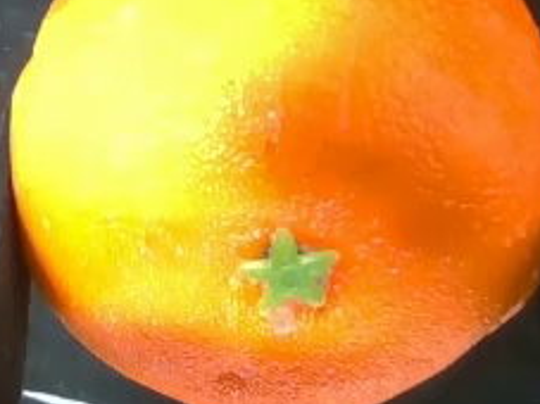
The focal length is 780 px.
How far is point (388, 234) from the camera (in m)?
0.084
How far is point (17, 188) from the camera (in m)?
0.096
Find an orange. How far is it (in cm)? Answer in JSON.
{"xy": [293, 131], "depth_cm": 8.0}
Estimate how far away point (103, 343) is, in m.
0.097
